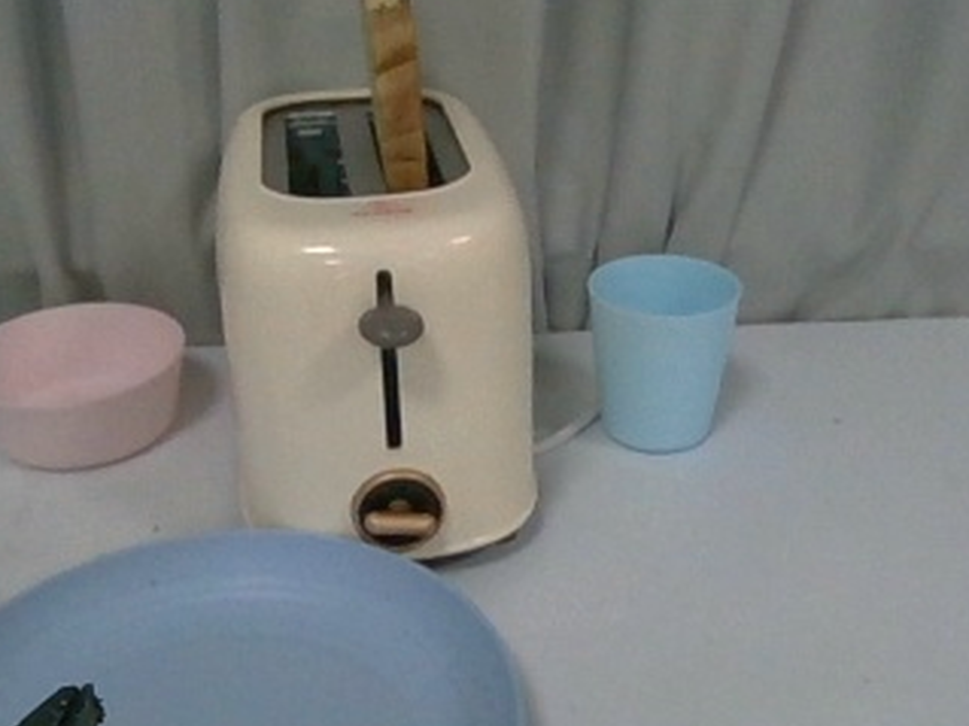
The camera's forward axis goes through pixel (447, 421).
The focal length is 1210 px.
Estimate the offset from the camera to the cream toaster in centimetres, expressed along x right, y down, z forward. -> (-2.8, -4.6, 47.0)
